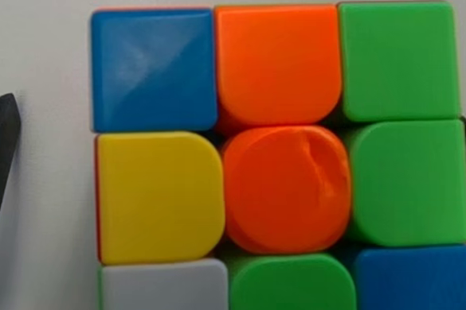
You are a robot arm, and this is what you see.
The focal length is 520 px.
depth at the cube at (281, 194):
3 in
